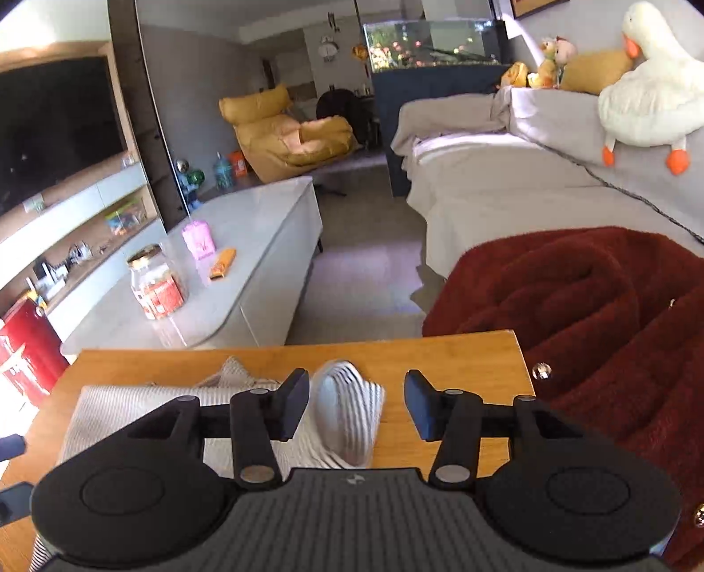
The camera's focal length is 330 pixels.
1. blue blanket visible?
No
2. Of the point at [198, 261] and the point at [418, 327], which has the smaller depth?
The point at [198, 261]
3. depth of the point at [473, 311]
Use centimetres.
46.6cm
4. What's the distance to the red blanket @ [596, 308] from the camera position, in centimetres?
29.7cm
